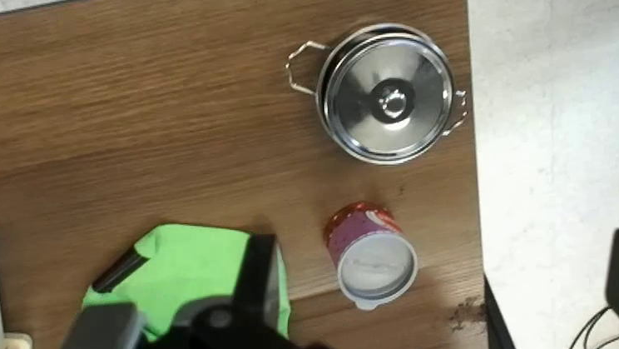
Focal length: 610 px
sensor-to-point at (225,253) distance: 50 centimetres
the point at (161,167) camera distance: 47 centimetres
the point at (357,281) depth: 48 centimetres
